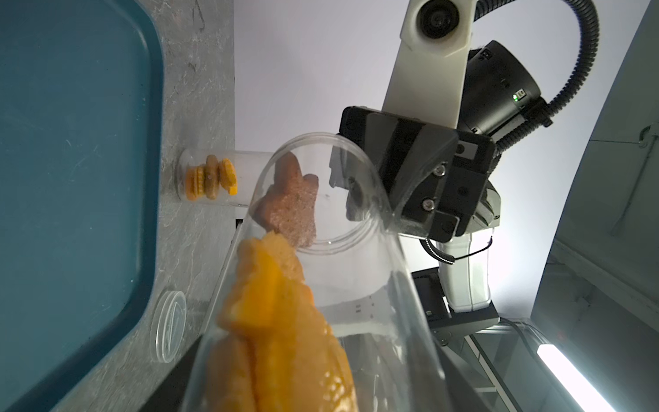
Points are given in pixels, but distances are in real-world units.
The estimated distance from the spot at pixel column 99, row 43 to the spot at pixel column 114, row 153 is 6.5 centimetres.
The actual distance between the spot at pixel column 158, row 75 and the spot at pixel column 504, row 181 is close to 85.7 centimetres.
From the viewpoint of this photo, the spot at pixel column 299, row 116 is 69.0 centimetres away.
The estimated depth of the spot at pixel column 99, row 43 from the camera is 16.1 centimetres.
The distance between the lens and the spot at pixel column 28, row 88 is 11.8 centimetres.
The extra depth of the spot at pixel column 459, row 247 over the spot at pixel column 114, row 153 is 18.3 centimetres.
